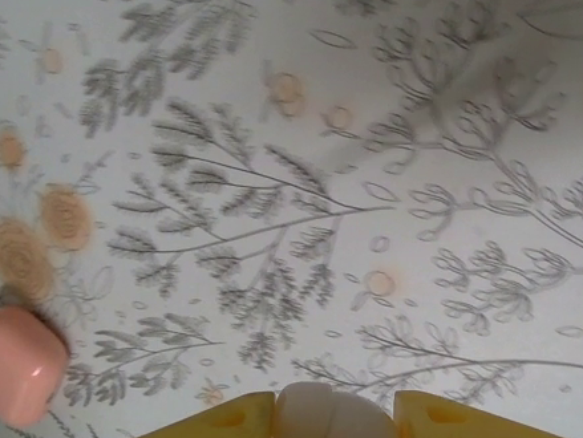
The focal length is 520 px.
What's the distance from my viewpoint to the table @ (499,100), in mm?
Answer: Approx. 136 millimetres
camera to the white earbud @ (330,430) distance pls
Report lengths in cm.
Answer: Approx. 8.2 centimetres
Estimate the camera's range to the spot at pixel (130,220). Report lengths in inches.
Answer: Approx. 8.2 inches
